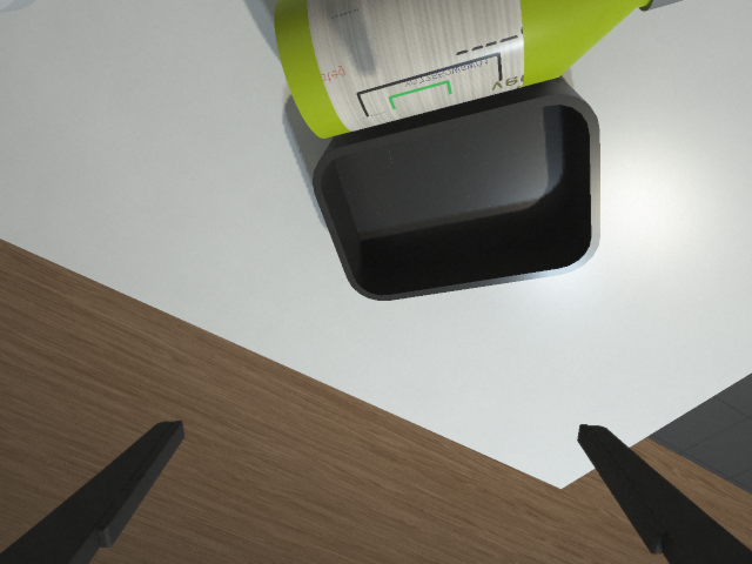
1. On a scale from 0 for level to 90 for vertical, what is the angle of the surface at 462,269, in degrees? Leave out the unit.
90
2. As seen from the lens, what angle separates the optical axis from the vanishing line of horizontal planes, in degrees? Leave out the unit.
54
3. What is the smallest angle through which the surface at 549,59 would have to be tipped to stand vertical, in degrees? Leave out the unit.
54
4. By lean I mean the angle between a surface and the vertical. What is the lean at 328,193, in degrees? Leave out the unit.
2
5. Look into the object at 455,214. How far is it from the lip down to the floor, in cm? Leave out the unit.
3.6
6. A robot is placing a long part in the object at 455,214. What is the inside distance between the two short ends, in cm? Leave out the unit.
13.2
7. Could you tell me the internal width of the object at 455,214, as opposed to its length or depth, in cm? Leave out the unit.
8.9
